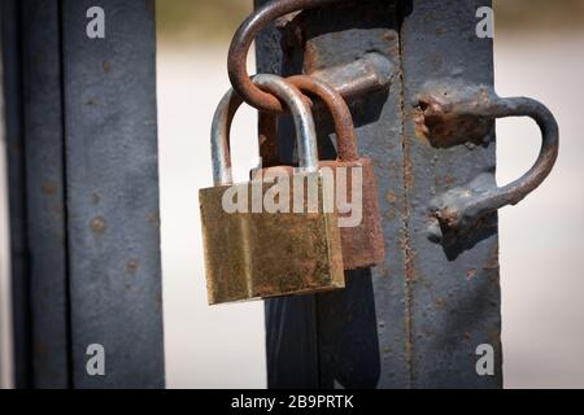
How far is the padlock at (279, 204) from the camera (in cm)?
70.1
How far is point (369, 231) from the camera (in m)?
0.699
